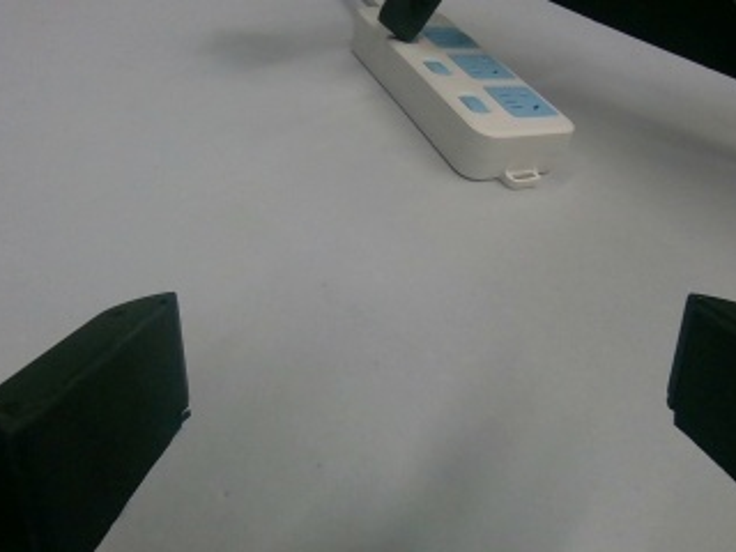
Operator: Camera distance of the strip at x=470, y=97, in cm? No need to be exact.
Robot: 27
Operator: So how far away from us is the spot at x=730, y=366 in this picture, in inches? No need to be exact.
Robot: 3
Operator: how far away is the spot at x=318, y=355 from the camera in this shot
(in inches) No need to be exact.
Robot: 7
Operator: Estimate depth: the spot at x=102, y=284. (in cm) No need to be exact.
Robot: 18
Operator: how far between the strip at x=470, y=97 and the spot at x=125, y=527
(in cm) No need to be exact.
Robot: 25
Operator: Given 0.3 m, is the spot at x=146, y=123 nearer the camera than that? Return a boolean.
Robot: true
